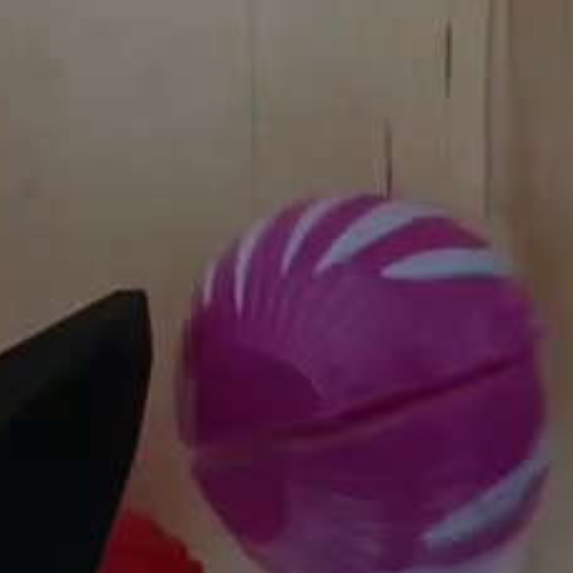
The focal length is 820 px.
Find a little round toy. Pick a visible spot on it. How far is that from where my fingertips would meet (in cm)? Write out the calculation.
Where the fingertips would meet: pixel (413, 339), depth ~ 11.0 cm
Little round toy: pixel (358, 390), depth ~ 8.8 cm
Forward = object depth - fingertip depth = 8.8 - 11.0 = -2.2 cm
Right of the fingertips ~ -0.8 cm
Down from the fingertips ~ 0.2 cm
Total distance = sqrt(forward**2 + right**2 + down**2) = sqrt((-2.2)**2 + (-0.8)**2 + 0.2**2) = 2.3 cm
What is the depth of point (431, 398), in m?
0.088
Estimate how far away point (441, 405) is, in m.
0.088
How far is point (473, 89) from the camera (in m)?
0.135
